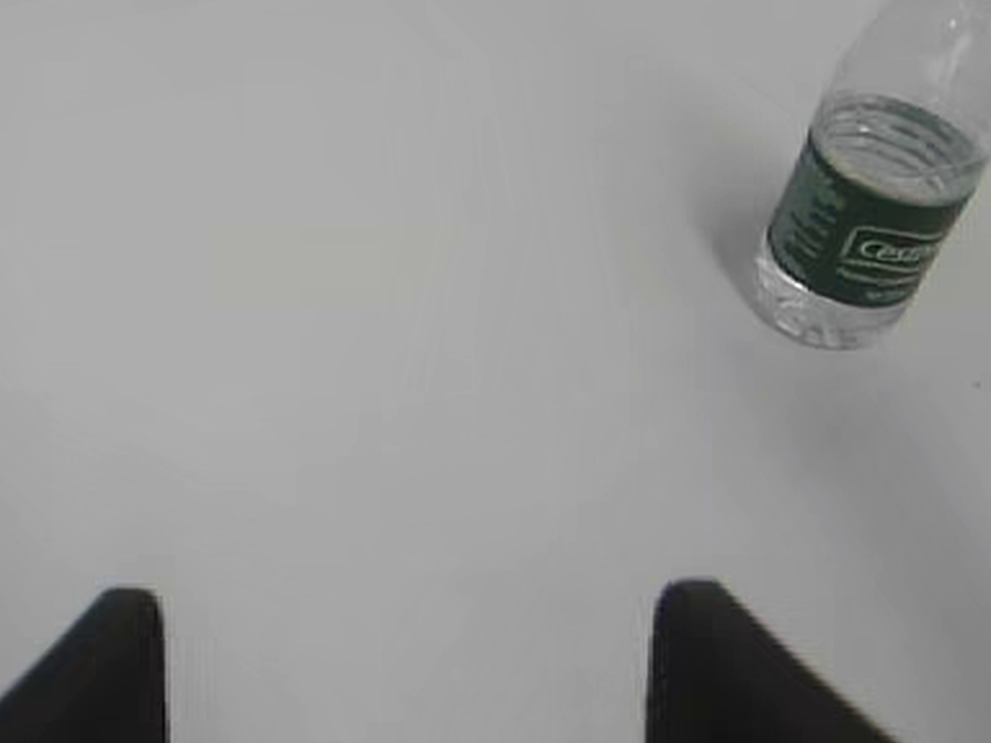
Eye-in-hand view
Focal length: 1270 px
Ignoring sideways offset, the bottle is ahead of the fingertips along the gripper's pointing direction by thirty centimetres.
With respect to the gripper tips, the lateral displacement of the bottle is sixteen centimetres right.
